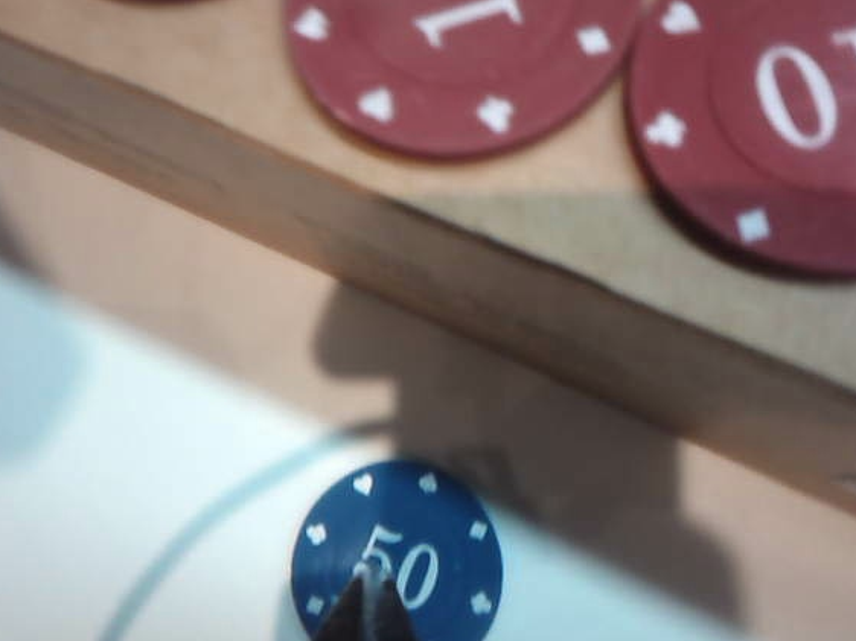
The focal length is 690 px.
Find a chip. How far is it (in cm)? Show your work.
Position in the image: (447, 54)
Edges: (293, 53), (623, 53)
Size in pixels = 623 − 293 = 330 px
Actual size ≈ 3.5 cm
Depth = focal length × actual size / size in pixels = 690 × 3.5 / 330 = 7.3 cm
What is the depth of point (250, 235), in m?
0.141
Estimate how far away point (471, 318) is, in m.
0.118
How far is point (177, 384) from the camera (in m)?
0.143
